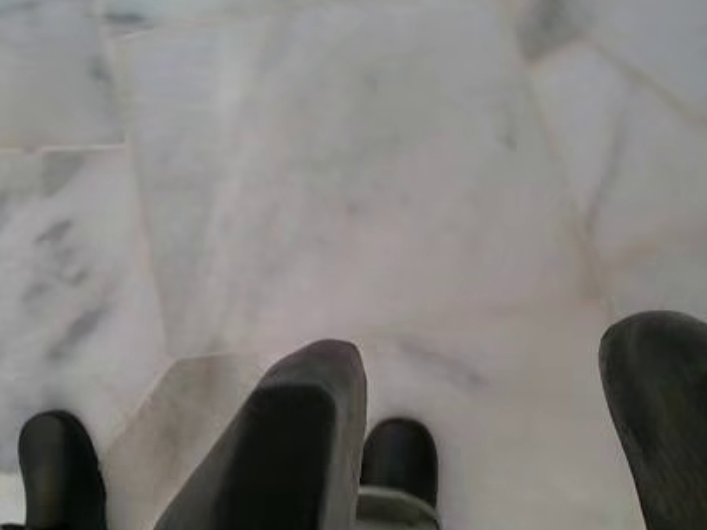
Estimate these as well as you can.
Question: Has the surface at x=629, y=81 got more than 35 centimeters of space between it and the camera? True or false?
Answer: true

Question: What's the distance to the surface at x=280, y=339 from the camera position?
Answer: 66.8 centimeters

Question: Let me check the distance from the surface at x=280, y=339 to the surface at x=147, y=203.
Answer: 18.7 centimeters

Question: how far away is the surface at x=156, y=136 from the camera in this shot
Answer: 69.9 centimeters

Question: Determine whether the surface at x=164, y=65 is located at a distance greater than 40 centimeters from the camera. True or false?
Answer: true

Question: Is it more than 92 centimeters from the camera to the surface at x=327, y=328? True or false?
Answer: false

